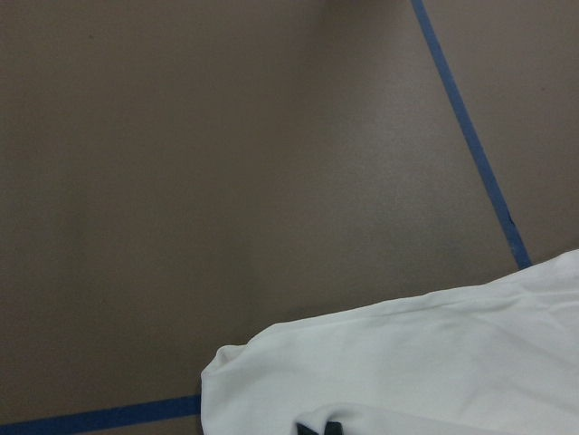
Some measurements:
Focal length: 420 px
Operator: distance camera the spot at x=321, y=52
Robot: 34.1 cm
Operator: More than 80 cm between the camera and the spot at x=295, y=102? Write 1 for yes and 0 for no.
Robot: 0
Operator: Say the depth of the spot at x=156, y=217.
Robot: 27.7 cm
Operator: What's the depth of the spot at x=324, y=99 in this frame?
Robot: 32.1 cm
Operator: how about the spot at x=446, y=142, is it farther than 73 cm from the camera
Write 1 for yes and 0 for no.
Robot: 0
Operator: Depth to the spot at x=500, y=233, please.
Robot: 27.9 cm
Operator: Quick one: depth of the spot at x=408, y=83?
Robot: 32.9 cm
